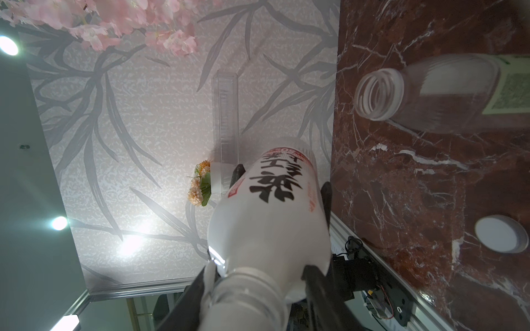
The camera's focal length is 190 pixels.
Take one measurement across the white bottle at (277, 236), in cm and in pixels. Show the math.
True size: about 6.4 cm
Opposite edges: (208, 230), (329, 241)
Size in the image = sqrt((329 - 208)^2 + (241 - 230)^2) = 121 px
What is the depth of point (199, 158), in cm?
66.7
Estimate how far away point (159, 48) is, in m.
0.304
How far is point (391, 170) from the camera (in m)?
0.386
